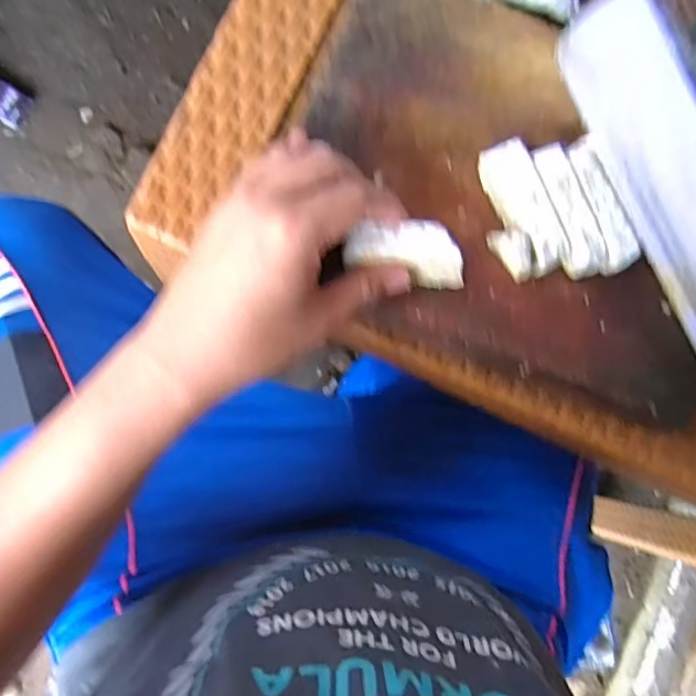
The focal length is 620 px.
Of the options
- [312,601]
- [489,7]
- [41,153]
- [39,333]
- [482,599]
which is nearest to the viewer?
[312,601]

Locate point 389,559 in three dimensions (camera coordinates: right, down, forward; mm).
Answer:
(26, 134, 385)

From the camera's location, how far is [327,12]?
43.3 cm

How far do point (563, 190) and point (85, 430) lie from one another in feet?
1.00

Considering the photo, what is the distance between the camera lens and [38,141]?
110.2 centimetres

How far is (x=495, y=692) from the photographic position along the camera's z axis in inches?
11.70

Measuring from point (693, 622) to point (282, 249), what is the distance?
1.07 meters

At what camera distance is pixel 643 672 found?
1052 mm

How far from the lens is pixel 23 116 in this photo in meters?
1.09

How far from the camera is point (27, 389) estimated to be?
18.35 inches

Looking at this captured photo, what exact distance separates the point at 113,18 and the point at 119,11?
0.02m

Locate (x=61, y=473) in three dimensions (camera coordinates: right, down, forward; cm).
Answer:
(-14.5, 6.4, 30.7)

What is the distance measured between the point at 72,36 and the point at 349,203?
41.72 inches

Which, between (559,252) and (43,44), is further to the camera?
(43,44)

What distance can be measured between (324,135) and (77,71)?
3.083ft

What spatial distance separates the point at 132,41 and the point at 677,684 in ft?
4.77

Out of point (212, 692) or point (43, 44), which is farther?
point (43, 44)

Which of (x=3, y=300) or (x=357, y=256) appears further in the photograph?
(x=3, y=300)

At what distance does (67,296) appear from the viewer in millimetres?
520

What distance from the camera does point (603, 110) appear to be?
279 mm

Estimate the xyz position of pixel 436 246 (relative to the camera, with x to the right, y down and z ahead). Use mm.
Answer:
(50, -57, 358)

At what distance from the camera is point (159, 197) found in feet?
1.31

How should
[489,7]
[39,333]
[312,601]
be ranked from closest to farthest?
[312,601], [489,7], [39,333]
